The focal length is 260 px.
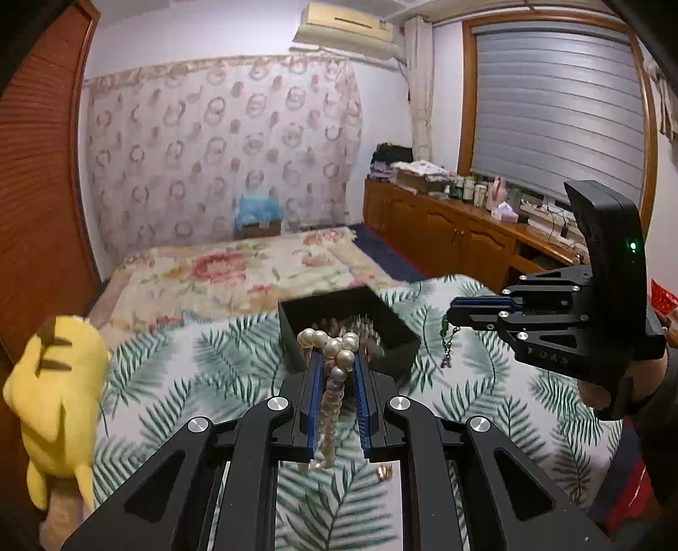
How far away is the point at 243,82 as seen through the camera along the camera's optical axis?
140.0cm

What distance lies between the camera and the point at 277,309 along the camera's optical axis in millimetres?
835

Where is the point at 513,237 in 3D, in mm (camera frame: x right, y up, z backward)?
(906, 262, -1113)

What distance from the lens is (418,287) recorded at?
1.533ft

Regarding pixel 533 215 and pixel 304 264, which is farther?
pixel 533 215

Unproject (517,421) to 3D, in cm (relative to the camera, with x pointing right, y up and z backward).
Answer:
(21.2, -15.7, -22.4)

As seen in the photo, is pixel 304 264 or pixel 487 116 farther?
pixel 487 116

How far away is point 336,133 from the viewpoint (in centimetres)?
189.7

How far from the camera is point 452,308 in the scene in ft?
0.63

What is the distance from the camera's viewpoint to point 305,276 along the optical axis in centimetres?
106.7

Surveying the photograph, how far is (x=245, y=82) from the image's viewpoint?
141.2 cm

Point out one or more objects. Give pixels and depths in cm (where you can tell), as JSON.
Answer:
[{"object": "pearl necklace", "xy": [332, 384]}, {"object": "yellow plush toy", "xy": [54, 394]}, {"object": "floral bed", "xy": [237, 267], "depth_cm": 111.1}, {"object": "pendant", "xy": [446, 343]}, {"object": "open black box", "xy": [351, 326]}]

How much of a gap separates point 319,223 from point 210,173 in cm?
102.0

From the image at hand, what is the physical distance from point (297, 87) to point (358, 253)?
1.50m

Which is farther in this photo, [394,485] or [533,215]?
[533,215]

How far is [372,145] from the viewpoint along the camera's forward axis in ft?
6.85

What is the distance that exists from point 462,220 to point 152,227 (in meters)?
2.21

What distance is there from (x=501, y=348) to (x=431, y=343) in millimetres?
120
